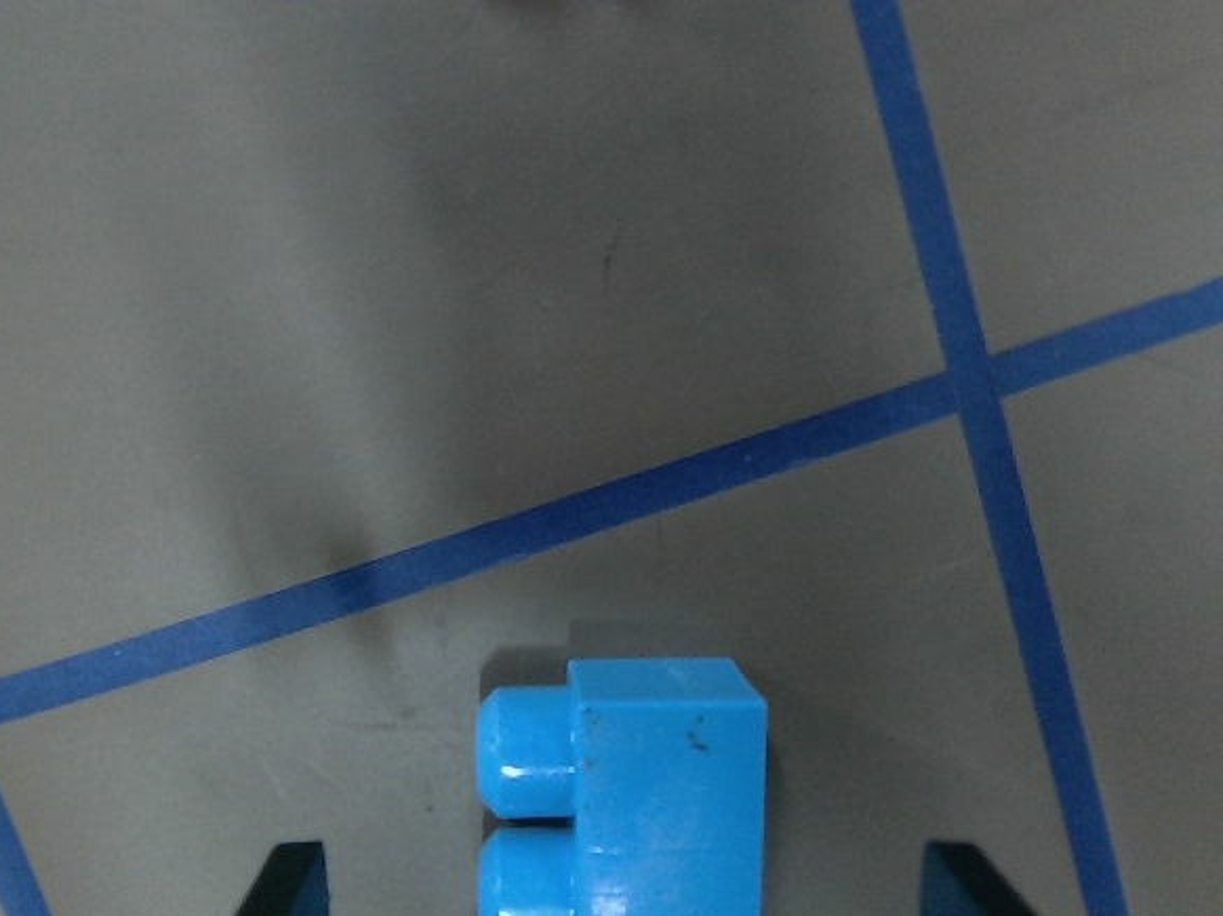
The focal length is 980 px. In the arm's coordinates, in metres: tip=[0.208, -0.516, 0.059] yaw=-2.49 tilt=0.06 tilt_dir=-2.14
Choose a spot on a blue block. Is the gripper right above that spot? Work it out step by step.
Blue block: at (626, 904)
Where the gripper would land: (610, 787)
Gap right in the image ≈ 0.003 m
Gap up in the image ≈ -0.025 m
Image right, in the arm's axes = (cos(yaw), sin(yaw)) = (cos(-2.49), sin(-2.49)) = (-0.795, -0.606)
Image up, in the arm's axes = (-sin(yaw), cos(yaw)) = (0.606, -0.795)
Move = gap right × image right + gap up × image up = 0.003 × (-0.795, -0.606) + (-0.025) × (0.606, -0.795) = (-0.018, 0.018) m
New position = tip + move = (0.208, -0.516) + (-0.018, 0.018) = (0.190, -0.498) m
Distance to move = √((-0.018)² + 0.018²) = 0.025 m
Lined up (within 0.02 m)? 0.025 ≥ 0.02, so no
